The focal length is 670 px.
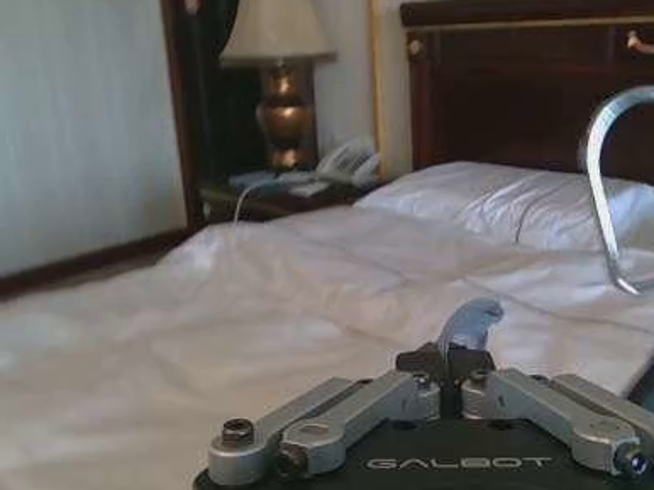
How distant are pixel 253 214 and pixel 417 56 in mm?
767

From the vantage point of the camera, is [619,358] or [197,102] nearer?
[619,358]

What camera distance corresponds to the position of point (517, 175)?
1.90 m

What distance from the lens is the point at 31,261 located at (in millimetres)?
3441

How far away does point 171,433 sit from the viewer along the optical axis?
3.042 ft

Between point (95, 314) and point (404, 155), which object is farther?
point (404, 155)

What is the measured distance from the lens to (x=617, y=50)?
5.622ft

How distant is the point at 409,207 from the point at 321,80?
1.07 meters

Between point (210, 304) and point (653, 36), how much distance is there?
50.79 inches

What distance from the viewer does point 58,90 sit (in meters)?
3.35

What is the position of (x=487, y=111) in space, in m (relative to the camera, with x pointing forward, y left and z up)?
(2.105, -0.520, 0.434)

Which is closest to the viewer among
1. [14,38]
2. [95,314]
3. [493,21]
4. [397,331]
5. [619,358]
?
[619,358]

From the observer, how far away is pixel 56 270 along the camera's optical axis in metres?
3.52

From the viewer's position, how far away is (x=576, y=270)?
115.4 centimetres

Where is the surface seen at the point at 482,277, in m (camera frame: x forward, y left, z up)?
(1.190, -0.281, -0.058)

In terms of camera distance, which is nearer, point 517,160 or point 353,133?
point 517,160

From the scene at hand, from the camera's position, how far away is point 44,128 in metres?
3.35

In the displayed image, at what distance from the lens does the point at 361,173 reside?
7.658 ft

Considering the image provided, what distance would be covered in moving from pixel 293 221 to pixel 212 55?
2.24m

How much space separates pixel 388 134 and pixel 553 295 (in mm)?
1534

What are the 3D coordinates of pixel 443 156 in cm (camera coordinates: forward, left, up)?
(229.8, -40.8, 30.9)

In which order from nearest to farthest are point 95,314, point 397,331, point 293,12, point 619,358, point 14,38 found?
1. point 619,358
2. point 397,331
3. point 95,314
4. point 293,12
5. point 14,38

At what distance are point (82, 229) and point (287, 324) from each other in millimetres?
2629
